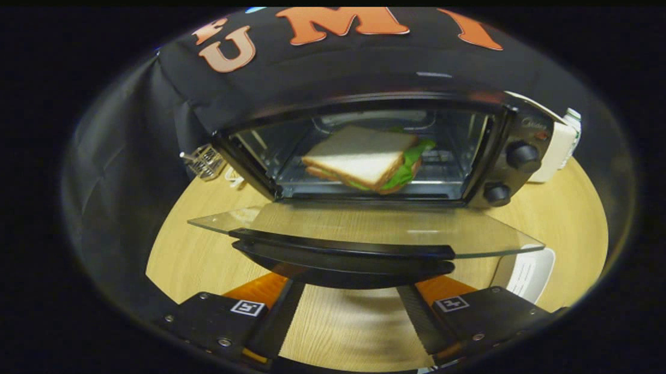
distance from camera to the spot at pixel [450, 284] in mm?

89

distance from camera to the spot at pixel [327, 322] in mm?

193

distance from camera to the spot at pixel [312, 167] in mm?

268

distance from camera to the spot at pixel [476, 140] in mm?

150

distance from camera to the spot at pixel [504, 173] in mm?

141

